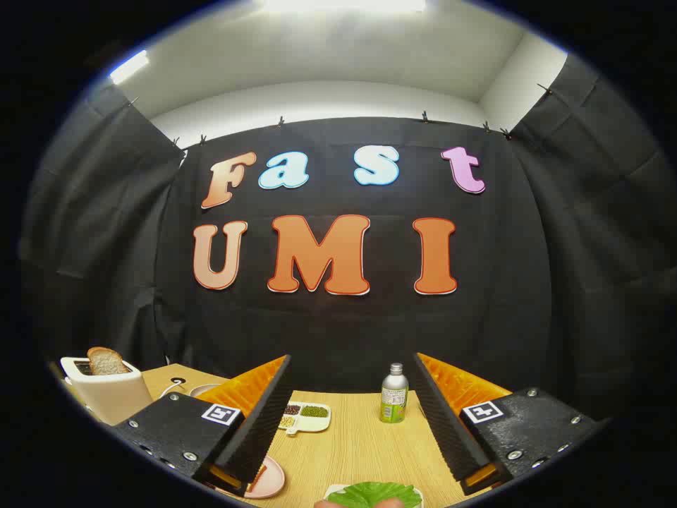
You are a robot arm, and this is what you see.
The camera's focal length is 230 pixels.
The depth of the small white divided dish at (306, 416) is 42.4 cm.
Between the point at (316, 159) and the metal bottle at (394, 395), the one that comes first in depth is the metal bottle at (394, 395).
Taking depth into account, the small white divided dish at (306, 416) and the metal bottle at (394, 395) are 22.8 cm apart.
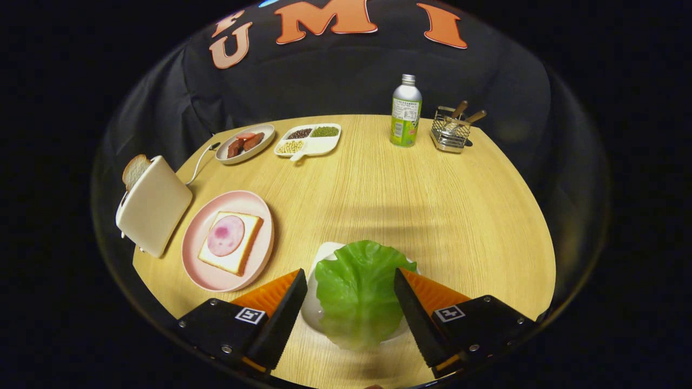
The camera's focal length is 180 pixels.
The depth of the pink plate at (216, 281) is 18.6 cm.
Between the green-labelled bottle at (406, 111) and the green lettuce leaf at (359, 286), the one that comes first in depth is the green lettuce leaf.
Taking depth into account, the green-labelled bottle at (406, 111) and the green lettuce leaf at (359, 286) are 34.1 cm apart.
